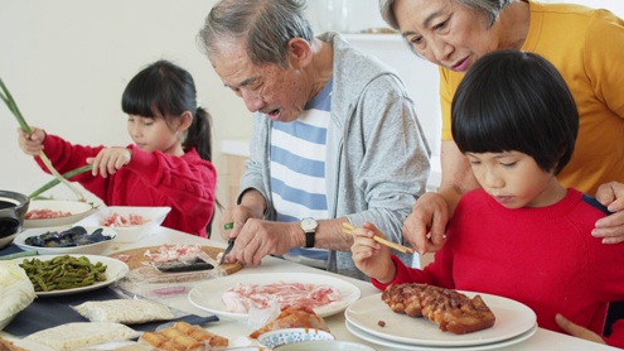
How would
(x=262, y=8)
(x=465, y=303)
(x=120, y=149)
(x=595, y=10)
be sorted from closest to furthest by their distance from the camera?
(x=465, y=303), (x=595, y=10), (x=262, y=8), (x=120, y=149)

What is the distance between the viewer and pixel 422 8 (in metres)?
1.99

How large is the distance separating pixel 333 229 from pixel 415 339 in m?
0.80

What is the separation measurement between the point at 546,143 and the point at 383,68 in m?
0.79

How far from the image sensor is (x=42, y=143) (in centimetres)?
328

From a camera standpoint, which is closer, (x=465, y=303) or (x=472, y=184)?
(x=465, y=303)

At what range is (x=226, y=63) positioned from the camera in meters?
2.37

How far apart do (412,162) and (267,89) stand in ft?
1.34

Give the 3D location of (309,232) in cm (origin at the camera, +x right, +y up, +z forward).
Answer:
(-1, -14, 226)

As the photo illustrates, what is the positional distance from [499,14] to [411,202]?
0.52 metres

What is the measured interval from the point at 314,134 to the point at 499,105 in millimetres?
880

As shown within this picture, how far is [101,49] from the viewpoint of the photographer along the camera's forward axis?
4.61 m

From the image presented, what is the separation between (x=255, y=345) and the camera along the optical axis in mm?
1504

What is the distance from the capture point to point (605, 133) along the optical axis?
2011mm

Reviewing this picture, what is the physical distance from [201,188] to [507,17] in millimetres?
1481

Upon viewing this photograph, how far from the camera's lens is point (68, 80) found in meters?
4.52

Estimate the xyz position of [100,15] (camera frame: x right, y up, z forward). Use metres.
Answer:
(-1.03, 0.77, 4.60)

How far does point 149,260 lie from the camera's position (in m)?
2.25

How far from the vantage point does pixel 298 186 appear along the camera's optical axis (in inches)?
102

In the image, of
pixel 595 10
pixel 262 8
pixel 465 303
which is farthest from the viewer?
pixel 262 8

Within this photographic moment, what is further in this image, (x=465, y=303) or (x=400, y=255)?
(x=400, y=255)

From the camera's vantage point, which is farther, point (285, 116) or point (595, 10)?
point (285, 116)

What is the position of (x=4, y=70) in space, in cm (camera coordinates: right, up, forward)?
(-141, 48, 434)
